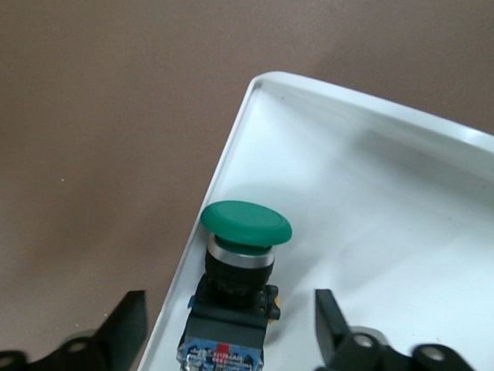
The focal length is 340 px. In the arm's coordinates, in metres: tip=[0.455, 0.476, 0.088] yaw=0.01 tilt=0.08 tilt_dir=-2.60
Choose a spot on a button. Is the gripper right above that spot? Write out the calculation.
Button: pixel (238, 291)
Going straight down, the gripper lands at: (229, 300)
Gap right in the picture ≈ 0.007 m
Gap up in the picture ≈ 0.019 m
Picture right, in the arm's axes = (cos(yaw), sin(yaw)) = (cos(0.01), sin(0.01)) = (1.000, 0.010)
Picture up, in the arm's axes = (-sin(yaw), cos(yaw)) = (-0.010, 1.000)
Move = gap right * picture right + gap up * picture up = 0.007 * (1.000, 0.010) + 0.019 * (-0.010, 1.000) = (0.007, 0.019) m
Target = tip + move = (0.455, 0.476) + (0.007, 0.019) = (0.462, 0.495) m
Length of the move = sqrt(0.007^2 + 0.019^2) = 0.02025 m
Lined up (within 0.02 m)? 0.02025 >= 0.02, so no
